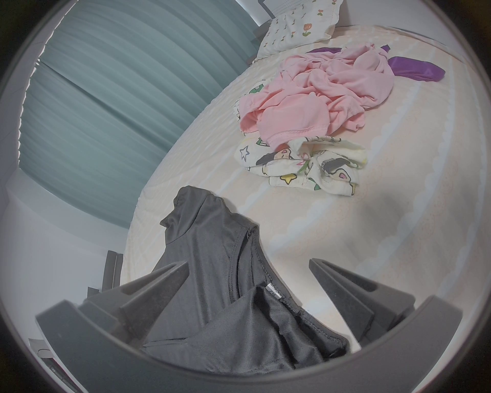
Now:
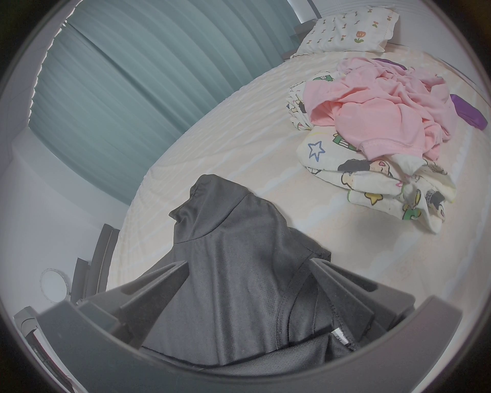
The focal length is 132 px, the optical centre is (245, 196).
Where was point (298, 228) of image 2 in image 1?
[240, 212]
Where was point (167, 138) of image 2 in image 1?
[154, 159]
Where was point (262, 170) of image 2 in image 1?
[219, 175]
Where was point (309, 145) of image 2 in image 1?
[240, 150]
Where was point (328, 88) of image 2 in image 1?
[252, 100]
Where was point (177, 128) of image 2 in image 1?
[161, 148]
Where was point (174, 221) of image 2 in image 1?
[164, 228]
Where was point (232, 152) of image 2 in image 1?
[201, 164]
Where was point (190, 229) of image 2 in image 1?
[176, 231]
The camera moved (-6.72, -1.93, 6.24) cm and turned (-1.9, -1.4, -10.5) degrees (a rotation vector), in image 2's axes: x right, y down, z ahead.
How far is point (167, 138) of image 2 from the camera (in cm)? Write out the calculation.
Same point in image 1: (154, 159)
Lens distortion: too large to triangulate
Estimated depth ~ 129.1 cm
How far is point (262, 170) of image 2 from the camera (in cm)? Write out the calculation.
Same point in image 1: (219, 175)
Lens distortion: small
Without the rotation = (219, 175) rotated by (1.9, 1.4, 10.5) degrees = (227, 166)
Shift in x = 227 - 262 = -35 px
Pixels from centre = 227 - 245 = -18 px
Depth = (focal length * move right - pixels from centre * move ahead) / shift = (132 * (-6.72) - (-18) * 6.24) / (-35) = (-887.04 - (-112.32)) / (-35) = -774.72 / (-35) = 22.1 cm
